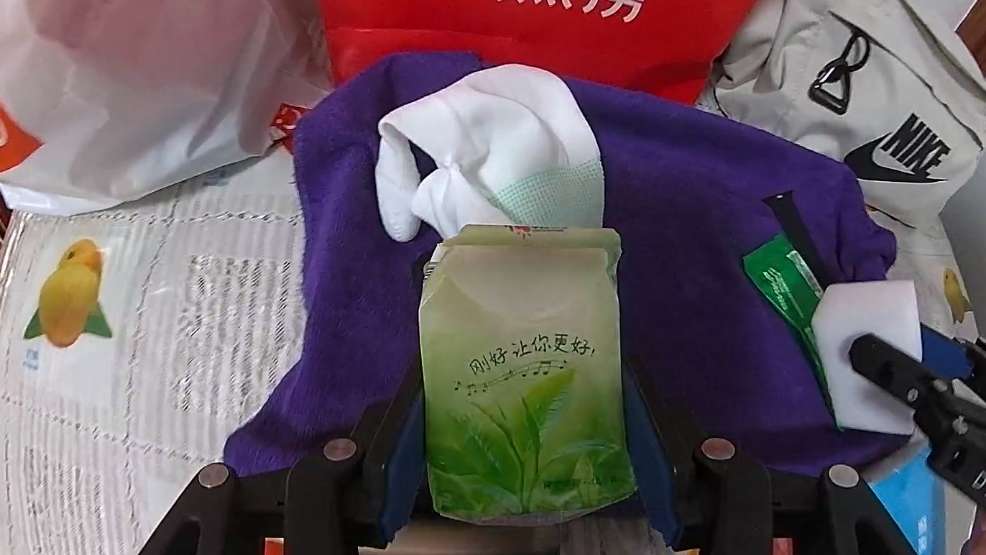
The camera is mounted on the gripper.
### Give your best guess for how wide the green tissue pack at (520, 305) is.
5.0 centimetres, roughly.

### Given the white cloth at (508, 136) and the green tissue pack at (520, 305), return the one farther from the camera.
Looks like the white cloth.

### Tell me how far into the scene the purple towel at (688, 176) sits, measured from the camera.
Somewhere near 26.1 centimetres.

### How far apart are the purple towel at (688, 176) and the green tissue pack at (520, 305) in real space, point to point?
19.4 centimetres or so.

